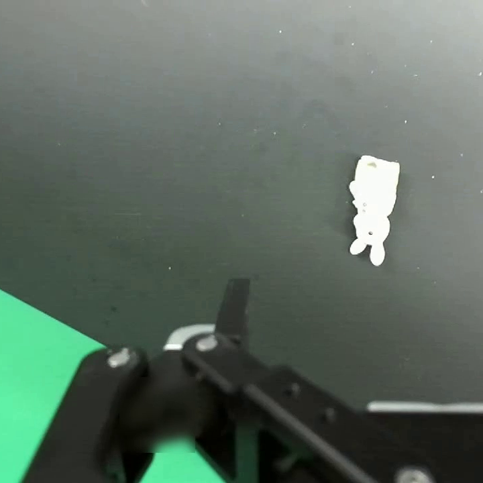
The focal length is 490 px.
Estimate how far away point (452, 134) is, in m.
0.439
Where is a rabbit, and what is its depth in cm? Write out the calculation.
Position in the image: (376, 195)
Edges: (360, 253), (379, 158)
Size in the image = √((379 - 360)² + (253 - 158)²) = 97 px
True size ≈ 9.4 cm
Distance from the camera = focal length × true size / size in the image = 490 × 9.4 / 97 = 47.5 cm
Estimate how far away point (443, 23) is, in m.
0.413
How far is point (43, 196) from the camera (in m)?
0.519
